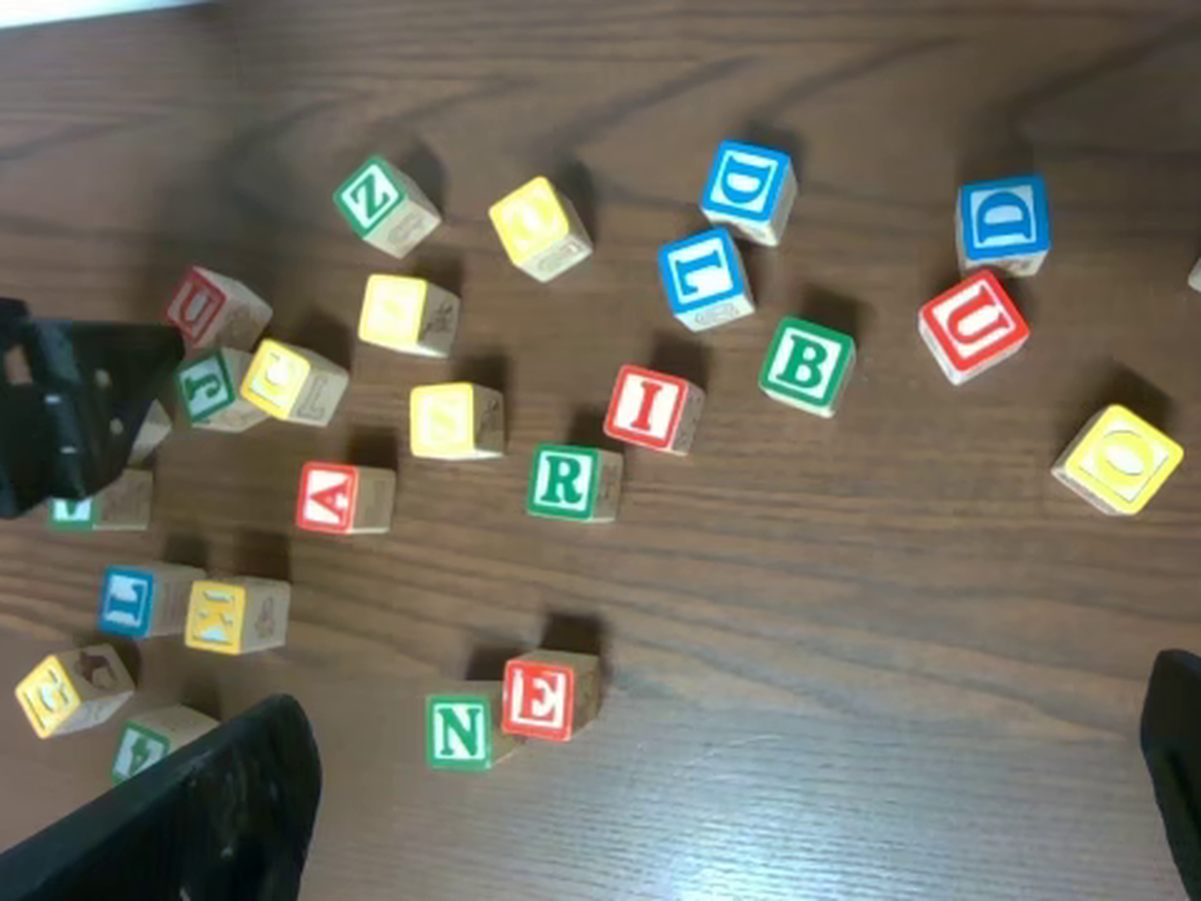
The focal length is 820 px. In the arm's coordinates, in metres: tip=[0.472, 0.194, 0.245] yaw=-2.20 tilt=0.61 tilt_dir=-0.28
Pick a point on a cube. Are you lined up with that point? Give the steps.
Cube: pixel (1117, 464)
Spot straight below the gripper: (849, 616)
Offset right in the picture ≈ 0.098 m
Offset up in the picture ≈ 0.057 m
Picture right, in the arm's axes = (cos(yaw), sin(yaw)) = (cos(-2.20), sin(-2.20)) = (-0.589, -0.808)
Picture up, in the arm's axes = (-sin(yaw), cos(yaw)) = (0.808, -0.589)
Move = offset right × picture right + offset up × picture up = 0.098 × (-0.589, -0.808) + 0.057 × (0.808, -0.589) = (-0.012, -0.113) m
Target = tip + move = (0.472, 0.194) + (-0.012, -0.113) = (0.460, 0.081) m
Length of the move = √((-0.012)² + (-0.113)²) = 0.114 m
Lined up (within 0.02 m)? 0.114 ≥ 0.02, so no
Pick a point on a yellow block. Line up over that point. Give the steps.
Yellow block: pixel (526, 213)
Spot straight below the gripper: (849, 616)
Offset right in the picture ≈ -0.131 m
Offset up in the picture ≈ 0.171 m
Picture right, in the arm's axes = (cos(yaw), sin(yaw)) = (cos(-2.20), sin(-2.20)) = (-0.589, -0.808)
Picture up, in the arm's axes = (-sin(yaw), cos(yaw)) = (0.808, -0.589)
Move = offset right × picture right + offset up × picture up = -0.131 × (-0.589, -0.808) + 0.171 × (0.808, -0.589) = (0.215, 0.005) m
Target = tip + move = (0.472, 0.194) + (0.215, 0.005) = (0.687, 0.199) m
Length of the move = √(0.215² + 0.005²) = 0.215 m
Already lined up (within 0.02 m)? 0.215 ≥ 0.02, so no
